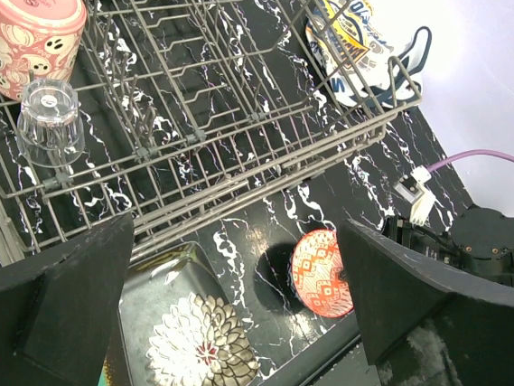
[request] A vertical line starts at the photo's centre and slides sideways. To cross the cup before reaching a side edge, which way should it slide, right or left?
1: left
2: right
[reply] 1
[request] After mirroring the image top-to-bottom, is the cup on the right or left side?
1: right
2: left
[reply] 2
